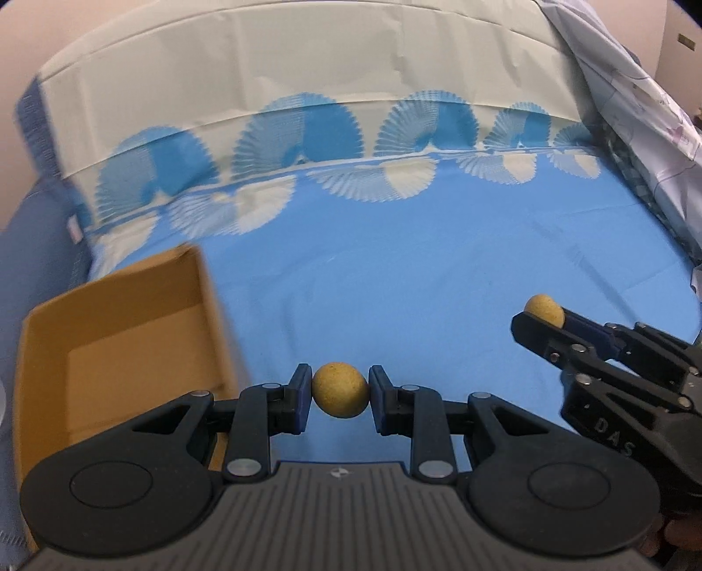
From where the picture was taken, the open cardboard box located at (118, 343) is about 37.9 cm away.
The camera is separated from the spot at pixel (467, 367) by 38.8 cm.
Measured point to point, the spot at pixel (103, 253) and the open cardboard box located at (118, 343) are 28.3 cm apart.
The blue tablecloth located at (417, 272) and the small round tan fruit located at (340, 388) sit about 38.0 cm from each other.
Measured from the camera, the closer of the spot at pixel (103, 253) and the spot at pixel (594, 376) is the spot at pixel (594, 376).
